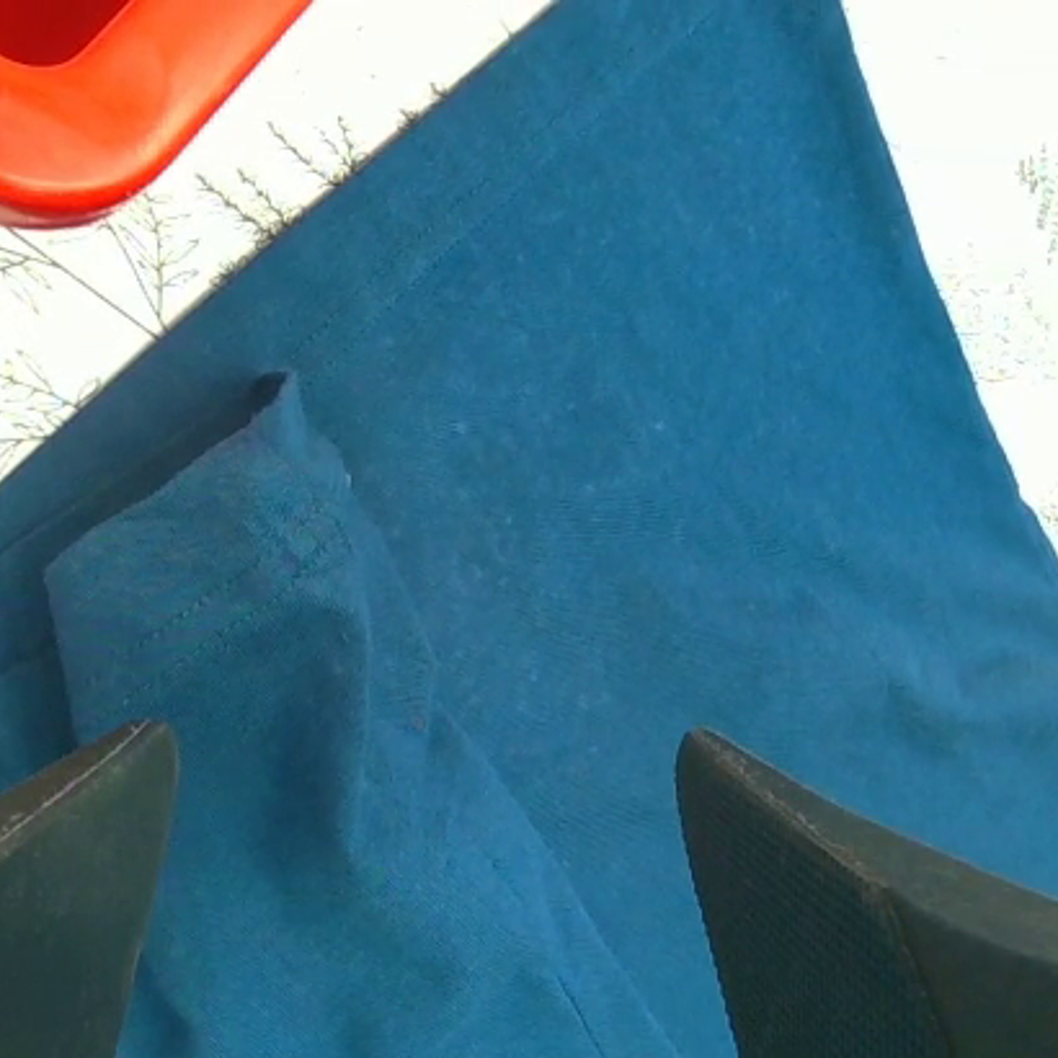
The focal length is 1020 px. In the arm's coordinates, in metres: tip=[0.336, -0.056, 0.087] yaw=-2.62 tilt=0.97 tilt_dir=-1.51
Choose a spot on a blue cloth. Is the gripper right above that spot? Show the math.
Blue cloth: at (628, 463)
Where the gripper would land: (303, 721)
Offset right in the image ≈ 0.099 m
Offset up in the image ≈ 0.054 m
Image right, in the arm's axes = (cos(yaw), sin(yaw)) = (cos(-2.62), sin(-2.62)) = (-0.867, -0.498)
Image up, in the arm's axes = (-sin(yaw), cos(yaw)) = (0.498, -0.867)
Move = offset right · image right + offset up · image up = 0.099 · (-0.867, -0.498) + 0.054 · (0.498, -0.867) = (-0.059, -0.096) m
New position = tip + move = (0.336, -0.056) + (-0.059, -0.096) = (0.277, -0.152) m
Distance to move = √((-0.059)² + (-0.096)²) = 0.113 m
Lined up (within 0.02 m)? 0.113 ≥ 0.02, so no
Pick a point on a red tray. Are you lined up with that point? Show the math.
Red tray: at (19, 117)
Where the gripper would land: (303, 721)
Offset right in the image ≈ -0.057 m
Offset up in the image ≈ 0.074 m
Image right, in the arm's axes = (cos(yaw), sin(yaw)) = (cos(-2.62), sin(-2.62)) = (-0.867, -0.498)
Image up, in the arm's axes = (-sin(yaw), cos(yaw)) = (0.498, -0.867)
Move = offset right · image right + offset up · image up = -0.057 · (-0.867, -0.498) + 0.074 · (0.498, -0.867) = (0.086, -0.036) m
New position = tip + move = (0.336, -0.056) + (0.086, -0.036) = (0.422, -0.092) m
Distance to move = √(0.086² + (-0.036)²) = 0.093 m
Lined up (within 0.02 m)? 0.093 ≥ 0.02, so no
